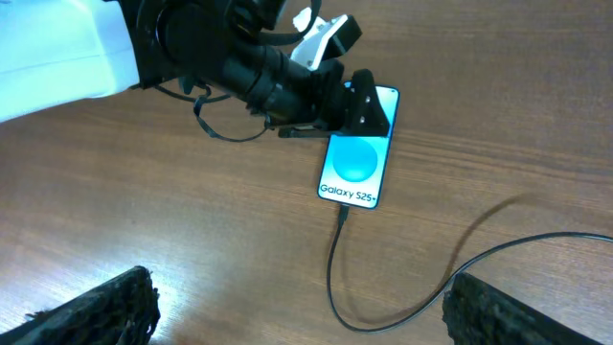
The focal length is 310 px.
To be in line with the phone located at x=356, y=156, the fingertips should slide 6.5 centimeters to the right.
Along where the gripper points, the separation between its tips and the phone located at x=356, y=156 is 29.5 centimeters.
